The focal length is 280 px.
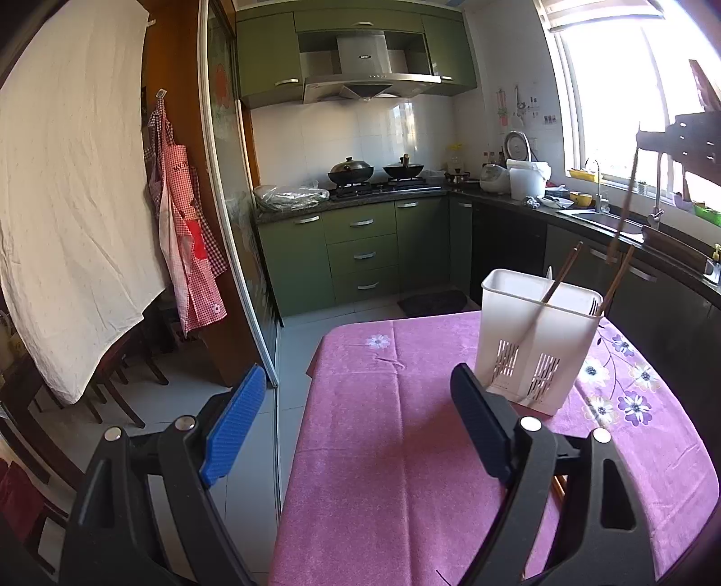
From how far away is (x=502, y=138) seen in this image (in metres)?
1.625

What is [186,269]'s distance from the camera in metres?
0.966

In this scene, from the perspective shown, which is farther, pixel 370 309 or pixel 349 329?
pixel 370 309

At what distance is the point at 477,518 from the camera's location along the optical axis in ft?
0.616

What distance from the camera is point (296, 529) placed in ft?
0.663

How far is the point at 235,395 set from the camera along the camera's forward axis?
0.089m

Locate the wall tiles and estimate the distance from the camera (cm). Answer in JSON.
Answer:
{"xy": [383, 131], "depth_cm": 197.7}

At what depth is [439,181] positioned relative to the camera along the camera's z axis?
2.014m

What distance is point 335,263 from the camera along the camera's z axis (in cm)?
181.2

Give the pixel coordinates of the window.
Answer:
[631,90]

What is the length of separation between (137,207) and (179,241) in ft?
0.782

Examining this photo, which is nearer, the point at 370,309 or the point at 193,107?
the point at 193,107

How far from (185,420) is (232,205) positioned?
53.19 inches

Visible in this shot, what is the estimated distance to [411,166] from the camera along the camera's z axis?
1.769m

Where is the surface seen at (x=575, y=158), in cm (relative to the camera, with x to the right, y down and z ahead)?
(136.1, -85.8, 116.4)

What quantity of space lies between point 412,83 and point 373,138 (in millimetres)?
590

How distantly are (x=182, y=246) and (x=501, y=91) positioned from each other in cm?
226.5

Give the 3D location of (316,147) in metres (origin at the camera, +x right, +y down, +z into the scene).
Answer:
(-0.319, -1.155, 1.920)

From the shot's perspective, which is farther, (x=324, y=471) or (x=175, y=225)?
(x=175, y=225)
